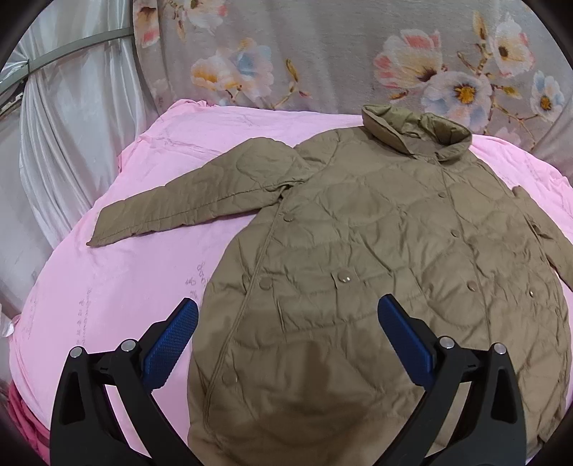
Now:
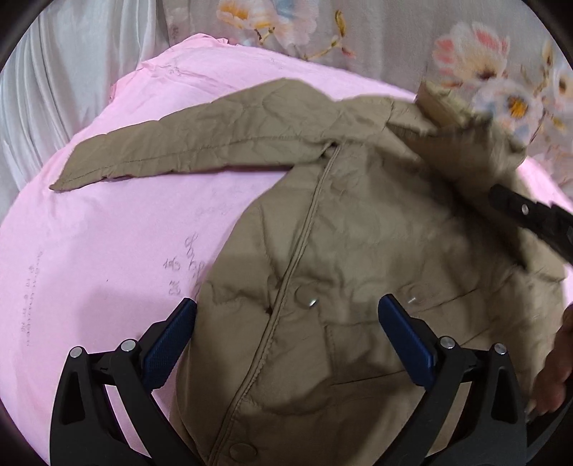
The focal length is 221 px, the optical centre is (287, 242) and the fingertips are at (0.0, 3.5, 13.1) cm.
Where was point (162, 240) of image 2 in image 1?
[182, 269]
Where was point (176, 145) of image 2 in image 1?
[182, 205]
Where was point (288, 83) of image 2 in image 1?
[254, 143]
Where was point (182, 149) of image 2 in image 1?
[187, 208]
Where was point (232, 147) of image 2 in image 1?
[220, 203]
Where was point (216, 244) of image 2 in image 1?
[215, 265]
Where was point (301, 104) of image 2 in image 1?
[263, 160]
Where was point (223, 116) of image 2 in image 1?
[211, 179]
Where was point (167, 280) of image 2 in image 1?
[188, 291]
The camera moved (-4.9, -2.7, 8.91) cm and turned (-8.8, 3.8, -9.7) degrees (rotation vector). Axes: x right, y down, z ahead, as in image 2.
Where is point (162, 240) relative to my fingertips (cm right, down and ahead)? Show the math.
Same point in image 1: (182, 269)
Lens distortion: too large to triangulate
Depth ≈ 15.5 cm
Right of the camera ≈ -9.9 cm
Down from the camera ≈ -0.2 cm
Offset = (right, down, depth) - fingertips = (-9.9, -0.2, 15.5) - (0.0, 3.5, 13.1) = (-9.9, -3.7, 2.4) cm
If I closed now, would that point be between the fingertips? no
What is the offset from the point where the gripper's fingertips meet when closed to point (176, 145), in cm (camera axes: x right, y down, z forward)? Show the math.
Same point in image 1: (182, 205)
Lens distortion: too large to triangulate
Depth ≈ 20.7 cm
Right of the camera ≈ -12.4 cm
Down from the camera ≈ -10.8 cm
Offset = (right, down, depth) - fingertips = (-12.4, -10.8, 20.7) - (0.0, 3.5, 13.1) = (-12.4, -14.3, 7.6) cm
If I closed now, would that point be between the fingertips? no
